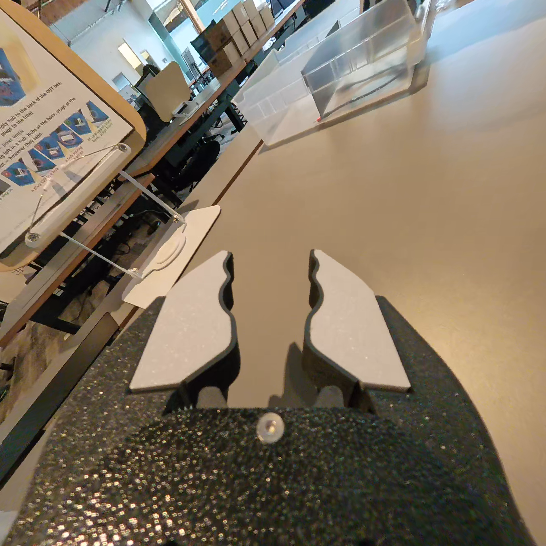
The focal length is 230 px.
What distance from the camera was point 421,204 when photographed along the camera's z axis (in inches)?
8.11

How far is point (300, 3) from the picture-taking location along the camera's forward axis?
207.8cm

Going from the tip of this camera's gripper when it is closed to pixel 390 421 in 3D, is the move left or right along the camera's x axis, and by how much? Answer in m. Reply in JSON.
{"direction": "right", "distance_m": 0.028}

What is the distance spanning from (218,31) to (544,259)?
289.8 centimetres

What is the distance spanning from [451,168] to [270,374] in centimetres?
24.6

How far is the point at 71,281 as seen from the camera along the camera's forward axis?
1.385 m

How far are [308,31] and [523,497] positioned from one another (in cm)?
67.9

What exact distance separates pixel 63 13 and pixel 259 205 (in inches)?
320.05

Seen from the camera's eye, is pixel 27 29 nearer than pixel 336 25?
Yes

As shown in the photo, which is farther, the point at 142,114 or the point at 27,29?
the point at 142,114

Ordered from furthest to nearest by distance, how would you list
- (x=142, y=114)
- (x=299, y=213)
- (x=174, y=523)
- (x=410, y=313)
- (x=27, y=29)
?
(x=142, y=114)
(x=27, y=29)
(x=299, y=213)
(x=410, y=313)
(x=174, y=523)

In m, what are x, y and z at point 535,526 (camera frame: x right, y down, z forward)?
(0.107, 0.103, 0.093)

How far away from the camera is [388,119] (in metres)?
0.306

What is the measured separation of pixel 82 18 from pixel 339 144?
26.823ft

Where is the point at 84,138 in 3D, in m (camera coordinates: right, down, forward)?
(-0.301, -0.215, 0.365)

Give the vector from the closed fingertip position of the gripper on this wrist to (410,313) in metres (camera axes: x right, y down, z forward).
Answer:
(0.098, 0.040, 0.019)

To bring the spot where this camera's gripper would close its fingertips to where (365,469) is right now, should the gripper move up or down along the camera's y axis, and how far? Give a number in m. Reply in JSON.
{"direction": "down", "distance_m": 0.048}

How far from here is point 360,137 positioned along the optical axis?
317 millimetres

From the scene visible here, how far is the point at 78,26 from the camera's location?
495.0 centimetres

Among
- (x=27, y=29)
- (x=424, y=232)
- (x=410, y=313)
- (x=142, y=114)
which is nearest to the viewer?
(x=410, y=313)

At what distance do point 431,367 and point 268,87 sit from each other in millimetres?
457

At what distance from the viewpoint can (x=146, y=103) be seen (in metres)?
2.033

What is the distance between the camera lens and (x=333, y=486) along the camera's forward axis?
4.1cm

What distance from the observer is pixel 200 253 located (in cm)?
38.0

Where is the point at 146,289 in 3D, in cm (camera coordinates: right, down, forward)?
(-22.2, 2.9, 40.2)

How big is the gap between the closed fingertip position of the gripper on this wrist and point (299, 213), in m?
0.171

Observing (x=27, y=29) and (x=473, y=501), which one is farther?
(x=27, y=29)
